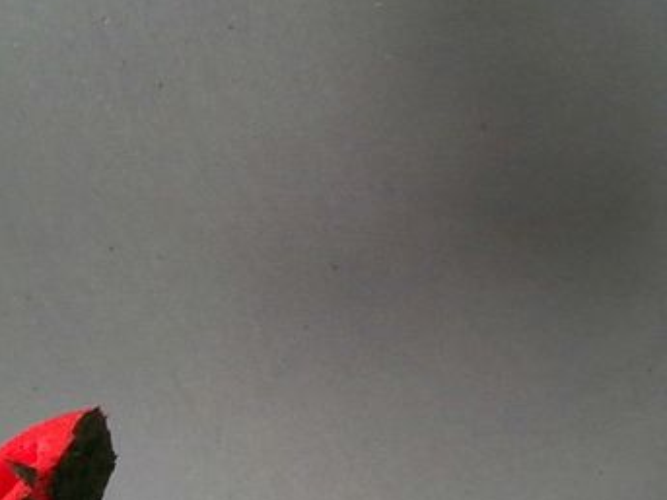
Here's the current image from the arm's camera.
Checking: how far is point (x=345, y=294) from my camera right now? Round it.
26 cm
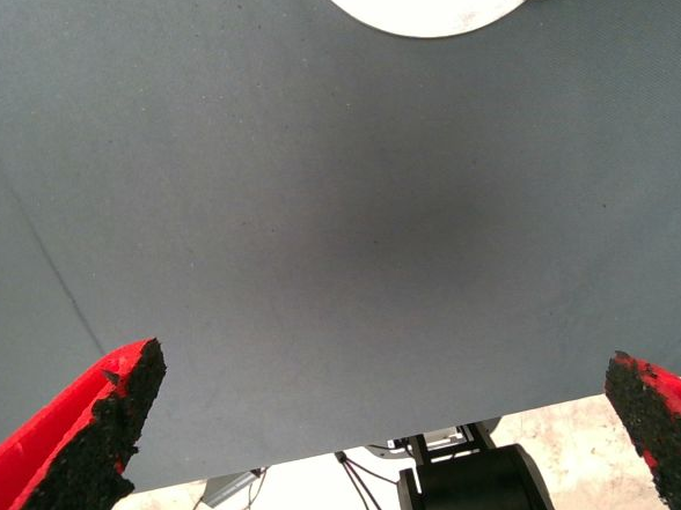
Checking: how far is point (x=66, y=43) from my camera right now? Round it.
21 cm
